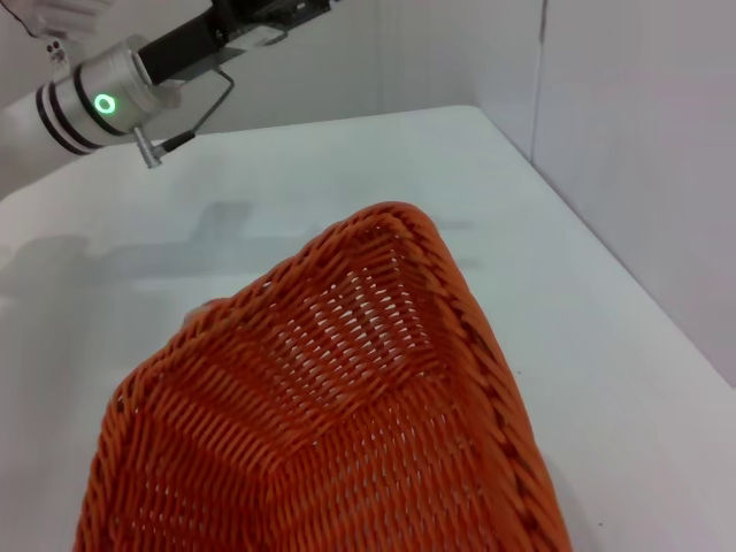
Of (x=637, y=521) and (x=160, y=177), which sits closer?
(x=637, y=521)

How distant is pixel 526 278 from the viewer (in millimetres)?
550

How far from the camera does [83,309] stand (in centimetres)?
54.8

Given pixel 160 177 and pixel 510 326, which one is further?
pixel 160 177

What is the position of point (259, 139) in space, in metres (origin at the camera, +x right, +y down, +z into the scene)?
(-0.134, -0.159, 0.804)

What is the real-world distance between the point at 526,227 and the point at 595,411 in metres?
0.224

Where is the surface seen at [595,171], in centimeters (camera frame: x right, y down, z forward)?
(18.4, -8.9, 58.9)

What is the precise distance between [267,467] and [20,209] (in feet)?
1.470

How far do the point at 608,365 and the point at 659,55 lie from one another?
20.9cm

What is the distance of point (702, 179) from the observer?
0.445 m

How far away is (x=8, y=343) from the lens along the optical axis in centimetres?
52.0

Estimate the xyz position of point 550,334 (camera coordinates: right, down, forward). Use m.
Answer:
(0.123, 0.040, 0.493)

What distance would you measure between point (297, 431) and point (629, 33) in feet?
1.181

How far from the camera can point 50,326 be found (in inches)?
20.99

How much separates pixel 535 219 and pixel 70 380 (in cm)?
40.0

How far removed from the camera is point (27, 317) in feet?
1.783

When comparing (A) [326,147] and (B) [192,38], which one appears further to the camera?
(A) [326,147]

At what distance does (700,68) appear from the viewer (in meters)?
0.429

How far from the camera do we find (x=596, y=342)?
48.4 cm

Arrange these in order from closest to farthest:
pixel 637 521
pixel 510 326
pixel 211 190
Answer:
pixel 637 521
pixel 510 326
pixel 211 190

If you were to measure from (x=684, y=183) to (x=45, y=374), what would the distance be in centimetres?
45.3

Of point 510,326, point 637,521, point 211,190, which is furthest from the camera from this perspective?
point 211,190

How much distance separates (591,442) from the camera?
1.346ft
